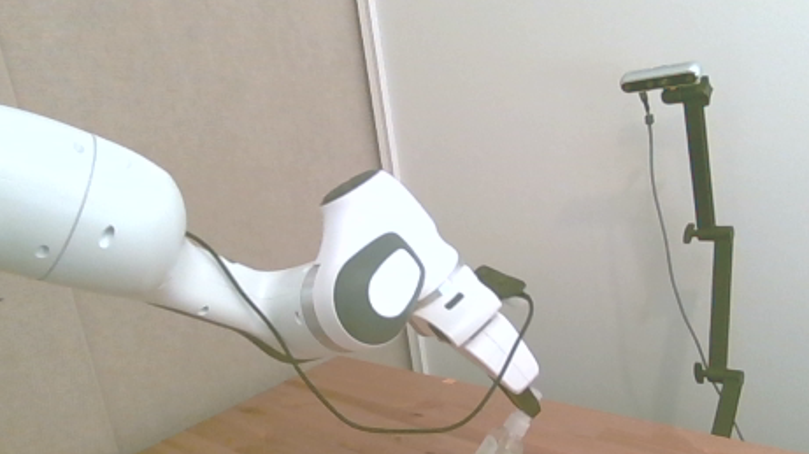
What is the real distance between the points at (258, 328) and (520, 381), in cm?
26.3
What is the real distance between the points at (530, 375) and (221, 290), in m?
0.308
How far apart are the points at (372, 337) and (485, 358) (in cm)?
11.8
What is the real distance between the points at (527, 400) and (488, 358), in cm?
15.1
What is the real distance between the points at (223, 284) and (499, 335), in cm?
26.6
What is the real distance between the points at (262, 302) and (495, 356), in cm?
23.4
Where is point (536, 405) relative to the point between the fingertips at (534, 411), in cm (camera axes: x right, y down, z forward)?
0.0, -0.8, -1.2
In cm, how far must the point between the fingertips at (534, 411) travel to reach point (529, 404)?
2.4
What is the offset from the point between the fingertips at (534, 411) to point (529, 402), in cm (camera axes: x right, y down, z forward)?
-0.9, -1.4, -2.0
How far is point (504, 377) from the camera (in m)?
0.679
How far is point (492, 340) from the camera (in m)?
0.673
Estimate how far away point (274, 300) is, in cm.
67.6
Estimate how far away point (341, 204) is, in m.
0.654
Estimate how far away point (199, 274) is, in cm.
62.2
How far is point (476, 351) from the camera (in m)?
0.672
